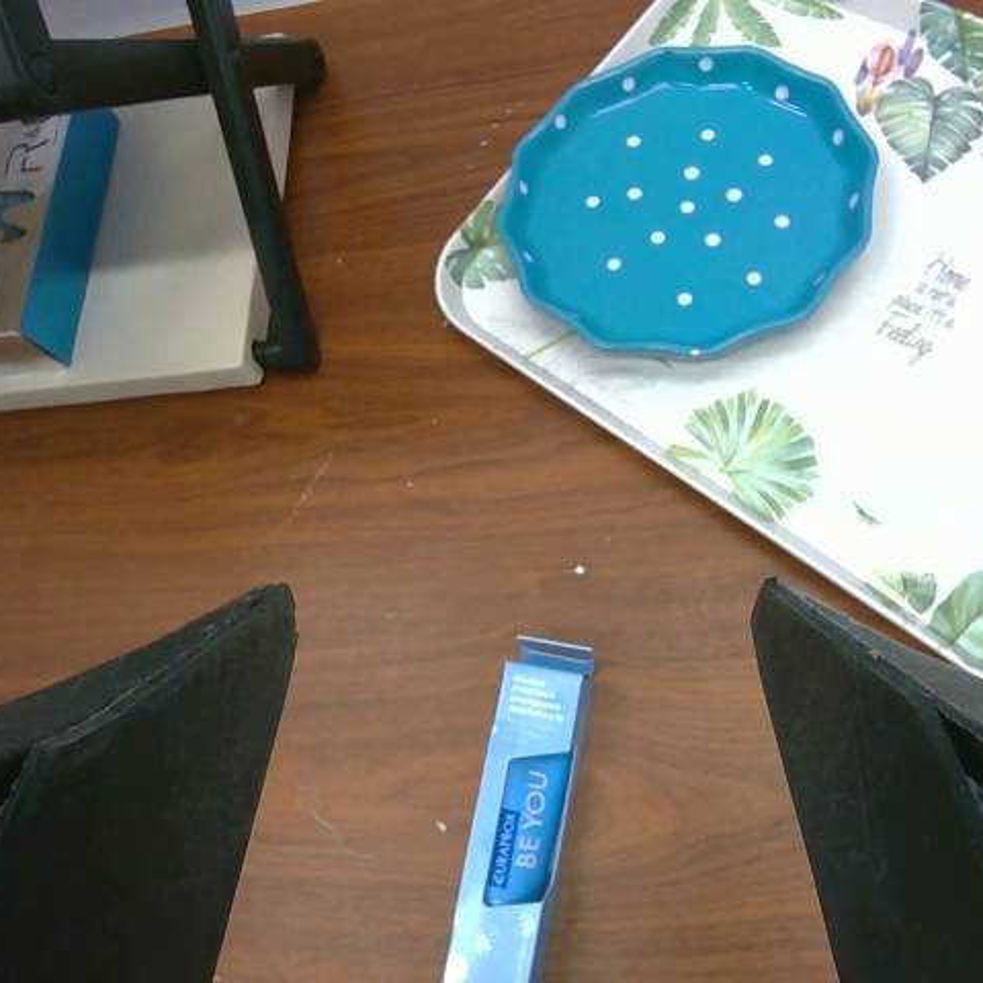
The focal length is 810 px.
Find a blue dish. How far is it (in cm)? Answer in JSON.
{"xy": [687, 209], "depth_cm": 43.4}
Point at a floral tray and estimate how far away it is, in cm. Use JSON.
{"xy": [947, 439], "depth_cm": 38.2}
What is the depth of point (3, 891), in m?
0.07
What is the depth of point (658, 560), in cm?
40.0
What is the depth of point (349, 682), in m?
0.41
